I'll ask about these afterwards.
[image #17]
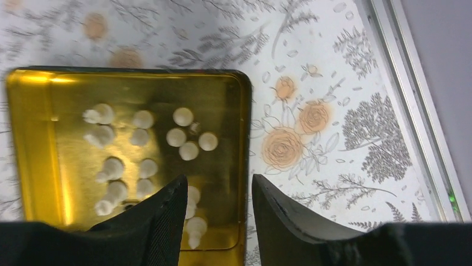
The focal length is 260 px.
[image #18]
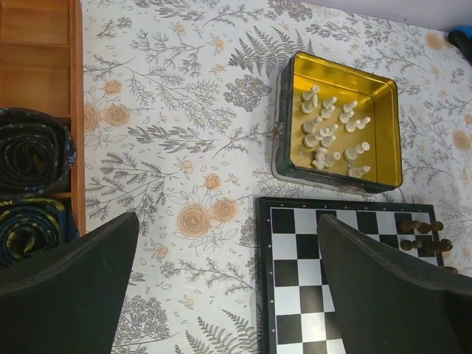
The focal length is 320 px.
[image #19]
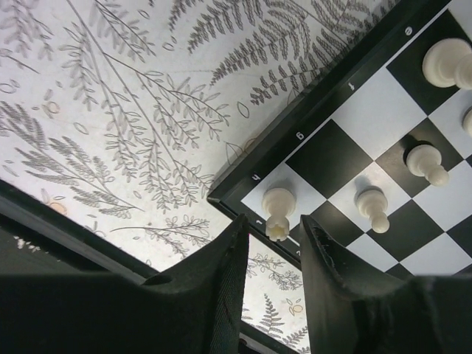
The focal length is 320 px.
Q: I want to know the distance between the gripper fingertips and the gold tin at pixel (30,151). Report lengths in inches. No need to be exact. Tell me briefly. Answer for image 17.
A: Distance is 6 in.
